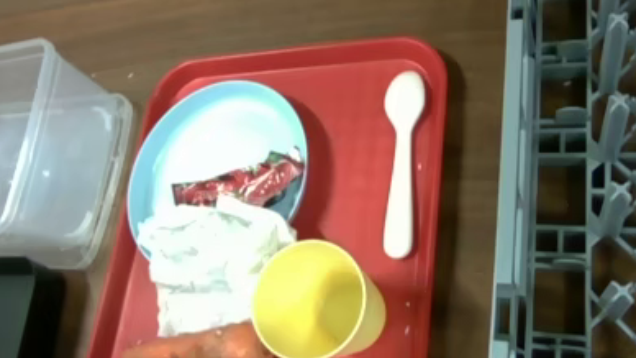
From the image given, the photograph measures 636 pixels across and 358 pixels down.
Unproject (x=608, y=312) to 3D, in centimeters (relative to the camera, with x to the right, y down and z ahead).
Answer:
(16.5, 7.6, 28.8)

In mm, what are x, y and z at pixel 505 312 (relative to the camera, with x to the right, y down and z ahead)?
(97, 69, 266)

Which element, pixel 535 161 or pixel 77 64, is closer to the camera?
pixel 535 161

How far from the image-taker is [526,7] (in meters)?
0.325

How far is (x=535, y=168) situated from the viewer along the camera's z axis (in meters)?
0.354

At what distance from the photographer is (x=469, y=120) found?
414 mm

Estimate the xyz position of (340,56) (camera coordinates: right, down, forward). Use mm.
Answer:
(20, -108, 475)

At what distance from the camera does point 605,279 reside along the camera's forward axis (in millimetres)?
331

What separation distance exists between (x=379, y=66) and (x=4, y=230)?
1.106ft

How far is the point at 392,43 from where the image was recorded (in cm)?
45.0

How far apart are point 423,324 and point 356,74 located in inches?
8.79

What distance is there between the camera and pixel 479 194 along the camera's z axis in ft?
1.281

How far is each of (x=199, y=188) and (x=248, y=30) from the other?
17.6 cm

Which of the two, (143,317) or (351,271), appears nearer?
(351,271)

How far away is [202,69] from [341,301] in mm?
276

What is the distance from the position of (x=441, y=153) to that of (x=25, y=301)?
0.432m

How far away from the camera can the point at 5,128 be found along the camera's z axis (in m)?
0.642

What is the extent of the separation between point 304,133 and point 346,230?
0.088 meters

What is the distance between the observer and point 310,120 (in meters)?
0.473

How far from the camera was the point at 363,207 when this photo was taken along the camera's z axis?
424 mm

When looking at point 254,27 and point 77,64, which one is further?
point 77,64

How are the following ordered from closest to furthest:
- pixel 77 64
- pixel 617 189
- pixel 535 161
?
pixel 617 189 < pixel 535 161 < pixel 77 64

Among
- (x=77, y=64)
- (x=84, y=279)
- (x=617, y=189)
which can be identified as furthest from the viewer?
(x=77, y=64)
